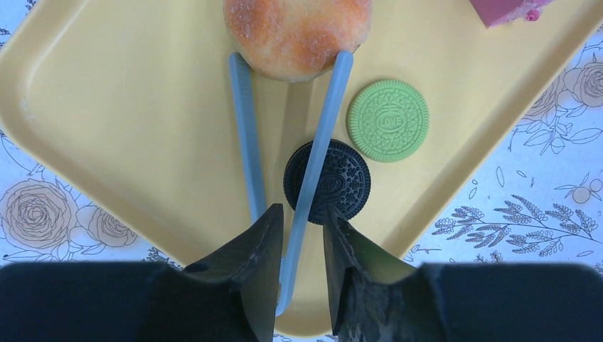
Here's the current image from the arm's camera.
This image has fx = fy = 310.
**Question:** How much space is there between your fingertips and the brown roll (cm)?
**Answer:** 8.0

